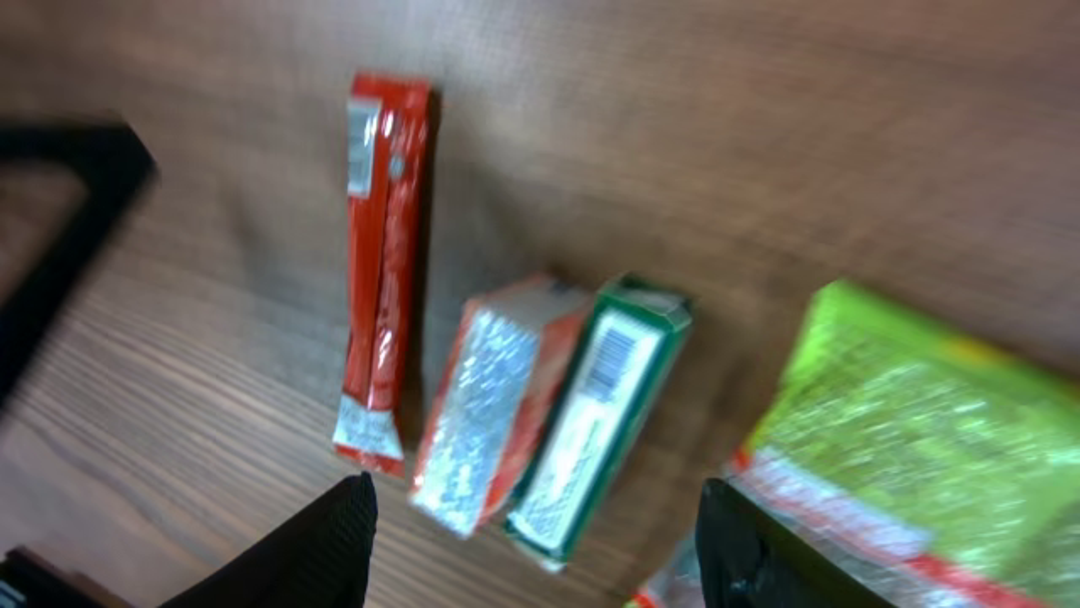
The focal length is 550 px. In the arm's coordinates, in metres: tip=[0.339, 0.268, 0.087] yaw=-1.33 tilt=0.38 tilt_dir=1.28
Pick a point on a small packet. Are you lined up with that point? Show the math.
Small packet: pixel (523, 321)
Going straight down, the gripper lands at: (609, 376)
Error right in the picture: about -0.020 m
Error up in the picture: about 0.017 m
Picture right, in the arm's axes = (cos(yaw), sin(yaw)) = (cos(-1.33), sin(-1.33)) = (0.238, -0.971)
Picture up, in the arm's axes = (-sin(yaw), cos(yaw)) = (0.971, 0.238)
Move = error right * picture right + error up * picture up = -0.020 * (0.238, -0.971) + 0.017 * (0.971, 0.238) = (0.012, 0.023) m
New position = tip + move = (0.339, 0.268) + (0.012, 0.023) = (0.351, 0.291) m
Distance to move = sqrt(0.012^2 + 0.023^2) = 0.026 m
Lined up (within 0.02 m)? 0.026 >= 0.02, so no
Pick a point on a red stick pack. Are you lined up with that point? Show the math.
Red stick pack: pixel (388, 102)
Going straight down, the gripper lands at: (609, 376)
Error right in the picture: about -0.088 m
Error up in the picture: about 0.079 m
Picture right, in the arm's axes = (cos(yaw), sin(yaw)) = (cos(-1.33), sin(-1.33)) = (0.238, -0.971)
Picture up, in the arm's axes = (-sin(yaw), cos(yaw)) = (0.971, 0.238)
Move = error right * picture right + error up * picture up = -0.088 * (0.238, -0.971) + 0.079 * (0.971, 0.238) = (0.056, 0.104) m
New position = tip + move = (0.339, 0.268) + (0.056, 0.104) = (0.395, 0.372) m
Distance to move = sqrt(0.056^2 + 0.104^2) = 0.118 m
Lined up (within 0.02 m)? 0.118 >= 0.02, so no
